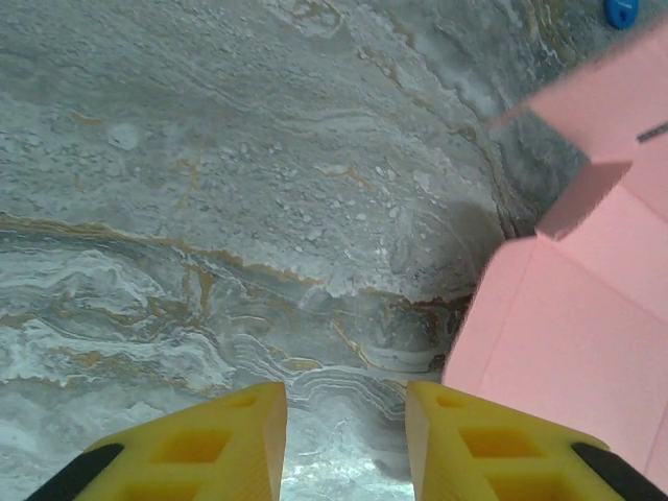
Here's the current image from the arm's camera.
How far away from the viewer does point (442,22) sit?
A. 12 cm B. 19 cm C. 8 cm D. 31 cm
B.
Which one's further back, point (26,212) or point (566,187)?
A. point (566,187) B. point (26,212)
A.
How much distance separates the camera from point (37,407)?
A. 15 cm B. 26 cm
A.
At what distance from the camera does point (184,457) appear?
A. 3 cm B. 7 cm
B.
